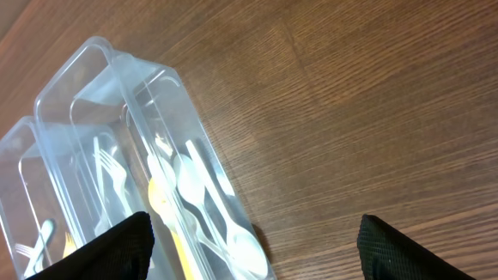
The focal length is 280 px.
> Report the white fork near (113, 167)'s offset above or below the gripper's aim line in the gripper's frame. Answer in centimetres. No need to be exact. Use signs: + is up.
-14
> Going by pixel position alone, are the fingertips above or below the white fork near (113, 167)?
below
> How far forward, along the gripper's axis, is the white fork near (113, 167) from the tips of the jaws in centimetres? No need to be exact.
25
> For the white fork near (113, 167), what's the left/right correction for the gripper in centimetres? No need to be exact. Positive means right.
-20
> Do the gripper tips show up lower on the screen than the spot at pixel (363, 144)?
yes
